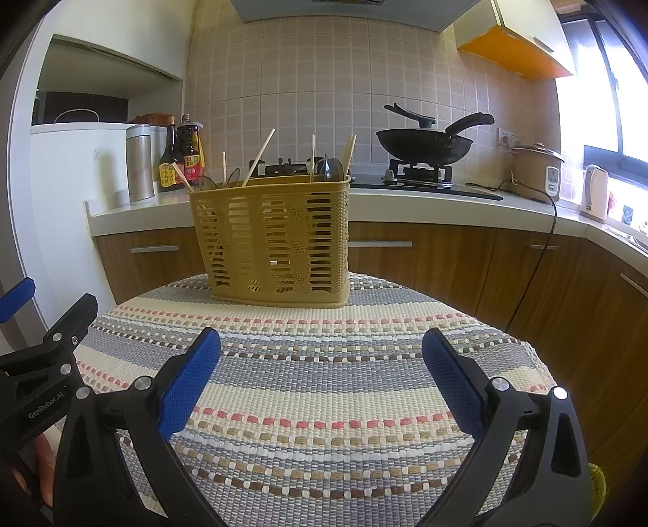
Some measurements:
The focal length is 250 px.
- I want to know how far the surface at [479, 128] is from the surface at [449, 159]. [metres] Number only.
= 0.548
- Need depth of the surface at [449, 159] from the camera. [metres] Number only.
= 0.619
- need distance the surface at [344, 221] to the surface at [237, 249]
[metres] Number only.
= 0.127
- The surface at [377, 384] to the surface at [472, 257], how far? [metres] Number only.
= 0.442
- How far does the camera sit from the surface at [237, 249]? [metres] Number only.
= 0.277
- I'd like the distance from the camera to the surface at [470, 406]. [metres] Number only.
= 0.060
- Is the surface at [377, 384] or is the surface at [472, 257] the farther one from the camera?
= surface at [472, 257]
